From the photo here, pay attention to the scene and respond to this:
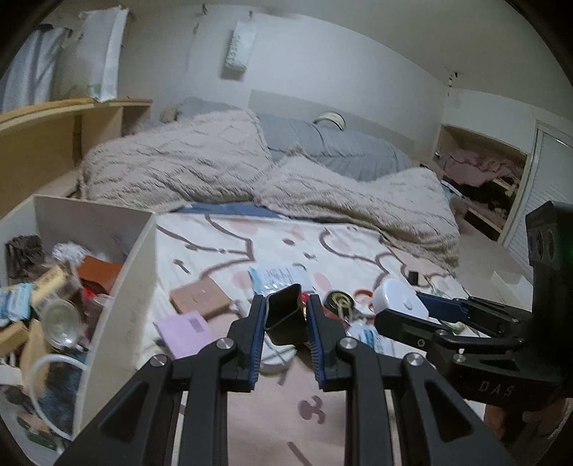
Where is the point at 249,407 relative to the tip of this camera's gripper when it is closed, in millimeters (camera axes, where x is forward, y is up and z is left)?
(53, -132, 35)

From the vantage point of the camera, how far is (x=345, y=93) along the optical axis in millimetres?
1037

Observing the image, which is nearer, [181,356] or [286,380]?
[181,356]

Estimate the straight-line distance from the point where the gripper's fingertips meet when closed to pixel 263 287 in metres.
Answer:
0.22

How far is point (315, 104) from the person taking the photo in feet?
3.45

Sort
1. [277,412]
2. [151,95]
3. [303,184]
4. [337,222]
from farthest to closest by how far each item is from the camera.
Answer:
[151,95] > [303,184] > [337,222] > [277,412]

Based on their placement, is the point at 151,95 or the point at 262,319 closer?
the point at 262,319

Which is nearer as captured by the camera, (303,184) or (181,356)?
(181,356)

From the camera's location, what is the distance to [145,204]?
1.408ft

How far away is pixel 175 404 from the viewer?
0.06 meters

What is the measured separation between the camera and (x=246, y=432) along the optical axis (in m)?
0.16

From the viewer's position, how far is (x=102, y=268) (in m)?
0.20

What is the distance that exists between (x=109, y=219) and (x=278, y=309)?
0.915 feet

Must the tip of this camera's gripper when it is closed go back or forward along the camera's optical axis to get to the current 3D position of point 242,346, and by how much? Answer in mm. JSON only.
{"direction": "back", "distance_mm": 51}

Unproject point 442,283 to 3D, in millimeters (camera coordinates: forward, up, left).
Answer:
(443, -93, -397)

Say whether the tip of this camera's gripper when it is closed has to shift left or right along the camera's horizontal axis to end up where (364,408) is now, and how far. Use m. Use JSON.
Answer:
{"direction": "right", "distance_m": 0.023}

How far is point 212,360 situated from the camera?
0.07 meters

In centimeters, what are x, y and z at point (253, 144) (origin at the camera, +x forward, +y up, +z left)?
(71.9, 36.1, 10.8)

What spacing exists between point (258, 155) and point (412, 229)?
0.56 m

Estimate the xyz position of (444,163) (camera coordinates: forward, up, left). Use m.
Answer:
(1.225, 0.610, -1.190)

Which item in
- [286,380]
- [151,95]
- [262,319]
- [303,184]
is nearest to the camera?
[262,319]

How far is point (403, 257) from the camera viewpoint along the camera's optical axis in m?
0.52

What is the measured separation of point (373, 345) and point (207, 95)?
1276 mm

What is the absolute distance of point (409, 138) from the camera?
48.90 inches

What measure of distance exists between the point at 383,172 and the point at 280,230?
0.72 metres

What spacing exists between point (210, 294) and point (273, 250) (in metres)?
0.18

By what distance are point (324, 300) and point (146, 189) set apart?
0.45 metres
